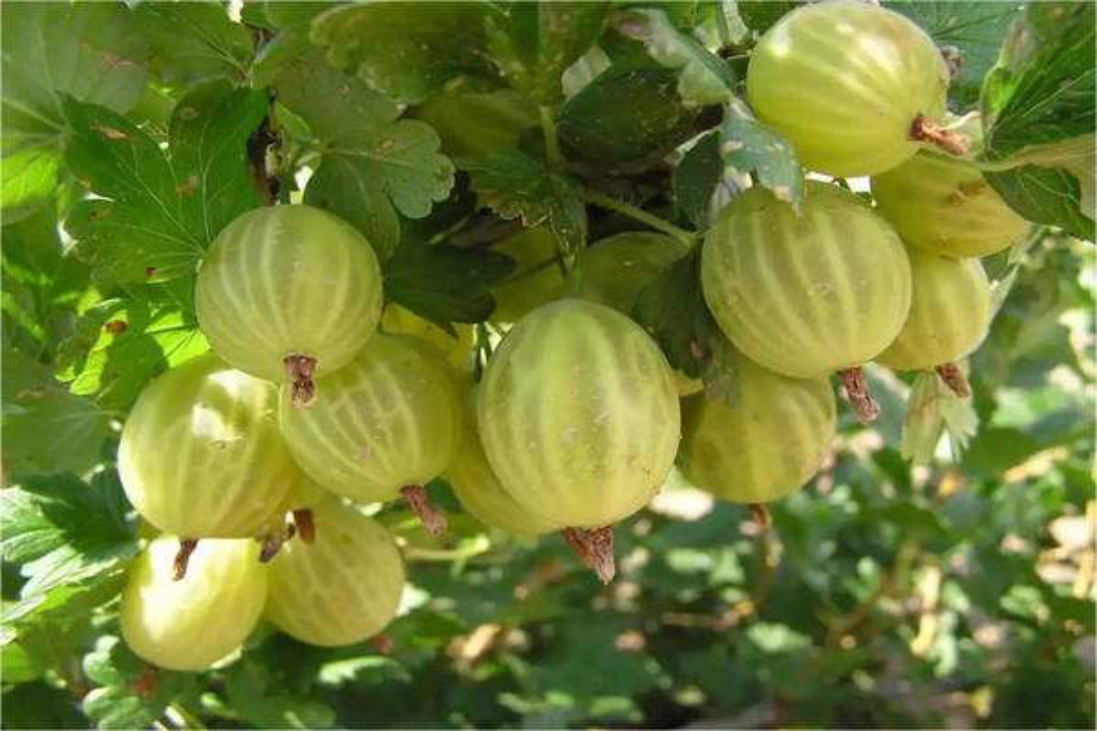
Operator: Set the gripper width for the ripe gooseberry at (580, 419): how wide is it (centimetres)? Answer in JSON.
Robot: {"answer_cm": 1.9}
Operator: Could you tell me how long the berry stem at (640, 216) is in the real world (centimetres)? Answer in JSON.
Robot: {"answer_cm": 1.3}
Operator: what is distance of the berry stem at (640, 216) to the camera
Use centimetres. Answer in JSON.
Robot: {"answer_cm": 18.6}
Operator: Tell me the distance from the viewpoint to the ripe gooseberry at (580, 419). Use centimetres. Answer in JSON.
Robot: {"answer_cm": 16.9}
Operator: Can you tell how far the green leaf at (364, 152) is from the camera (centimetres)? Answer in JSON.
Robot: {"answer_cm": 18.4}
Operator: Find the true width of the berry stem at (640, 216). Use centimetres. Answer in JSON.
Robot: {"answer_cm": 0.1}
